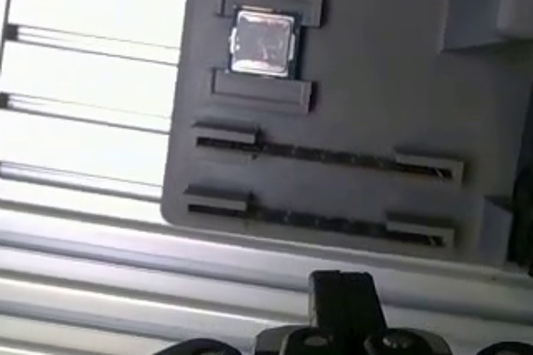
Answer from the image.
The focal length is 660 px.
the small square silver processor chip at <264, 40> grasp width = 3.5 cm
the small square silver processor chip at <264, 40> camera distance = 35.0 cm
